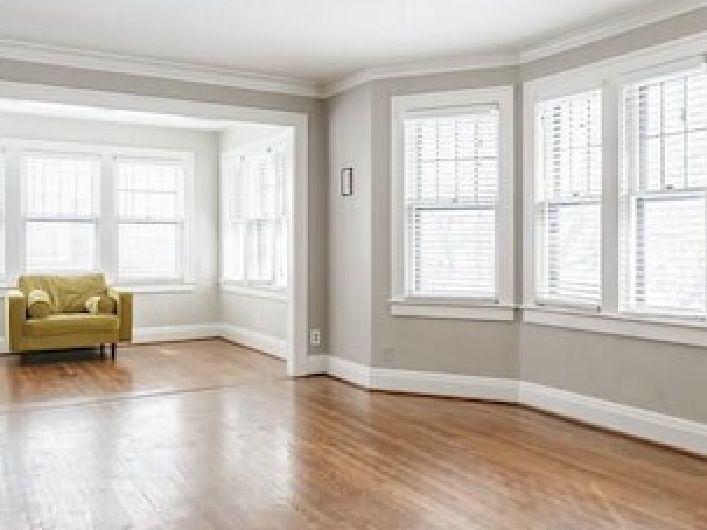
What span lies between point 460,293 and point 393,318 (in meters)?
0.63

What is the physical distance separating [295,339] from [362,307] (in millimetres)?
816

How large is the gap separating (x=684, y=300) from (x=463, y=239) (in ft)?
6.25

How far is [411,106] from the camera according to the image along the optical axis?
5723 mm

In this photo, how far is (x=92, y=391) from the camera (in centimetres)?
631

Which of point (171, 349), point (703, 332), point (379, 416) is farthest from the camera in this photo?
point (171, 349)

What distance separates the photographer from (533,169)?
513 centimetres

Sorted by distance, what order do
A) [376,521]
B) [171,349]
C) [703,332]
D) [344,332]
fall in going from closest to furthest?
[376,521]
[703,332]
[344,332]
[171,349]

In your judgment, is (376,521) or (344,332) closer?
(376,521)

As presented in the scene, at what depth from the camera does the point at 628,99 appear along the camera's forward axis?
438 centimetres

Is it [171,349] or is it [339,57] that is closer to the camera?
[339,57]

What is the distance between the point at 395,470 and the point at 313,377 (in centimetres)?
272

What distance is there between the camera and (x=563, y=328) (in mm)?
4940

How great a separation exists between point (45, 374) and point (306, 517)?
4.57 meters

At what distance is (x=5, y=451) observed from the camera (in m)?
4.58

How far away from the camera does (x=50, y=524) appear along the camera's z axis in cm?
343

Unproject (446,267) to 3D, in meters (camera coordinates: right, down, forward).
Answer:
(0.74, 0.02, 5.66)

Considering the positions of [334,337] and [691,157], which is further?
[334,337]

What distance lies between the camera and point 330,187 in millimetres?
6608

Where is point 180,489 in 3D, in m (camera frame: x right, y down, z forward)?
(-0.82, 1.09, 3.79)

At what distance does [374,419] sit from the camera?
16.6 ft

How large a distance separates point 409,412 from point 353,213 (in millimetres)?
1823

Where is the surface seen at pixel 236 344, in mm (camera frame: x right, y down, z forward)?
(-1301, 912, 8858)
